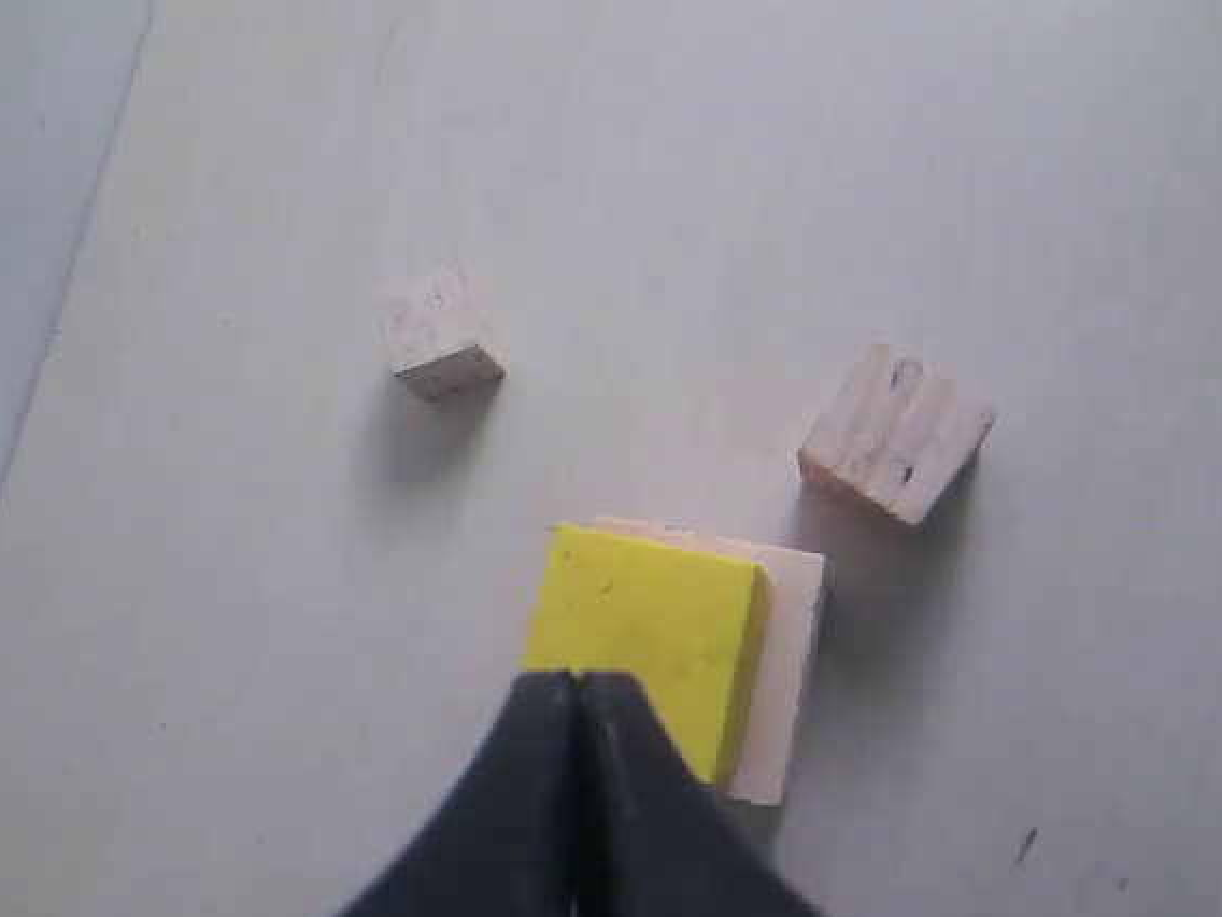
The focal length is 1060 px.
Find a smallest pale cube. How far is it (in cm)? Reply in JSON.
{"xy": [433, 323], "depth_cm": 43.9}
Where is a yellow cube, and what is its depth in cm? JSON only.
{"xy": [668, 614], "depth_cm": 28.9}
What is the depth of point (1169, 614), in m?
0.387
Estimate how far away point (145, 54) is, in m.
0.553
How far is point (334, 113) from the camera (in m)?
0.519
